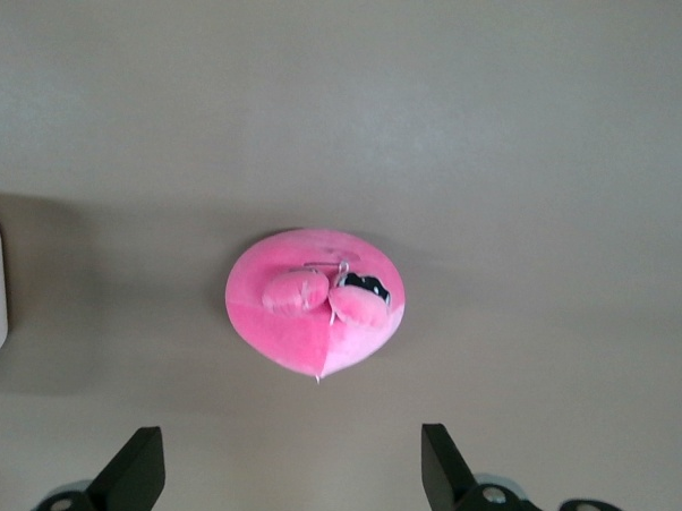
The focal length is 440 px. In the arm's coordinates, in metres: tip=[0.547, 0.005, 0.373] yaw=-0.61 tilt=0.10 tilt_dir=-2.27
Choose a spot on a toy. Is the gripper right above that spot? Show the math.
Toy: at (315, 297)
Where the gripper would land: (308, 294)
Offset right in the image ~ 0.006 m
Offset up in the image ~ -0.003 m
Image right, in the arm's axes = (cos(yaw), sin(yaw)) = (cos(-0.61), sin(-0.61)) = (0.820, -0.573)
Image up, in the arm's axes = (-sin(yaw), cos(yaw)) = (0.573, 0.820)
Move = offset right * image right + offset up * image up = 0.006 * (0.820, -0.573) + (-0.003) * (0.573, 0.820) = (0.003, -0.006) m
New position = tip + move = (0.547, 0.005) + (0.003, -0.006) = (0.550, -0.001) m
Distance to move = sqrt(0.003**2 + (-0.006)**2) = 0.007 m
Lined up (within 0.02 m)? 0.007 < 0.02, so yes
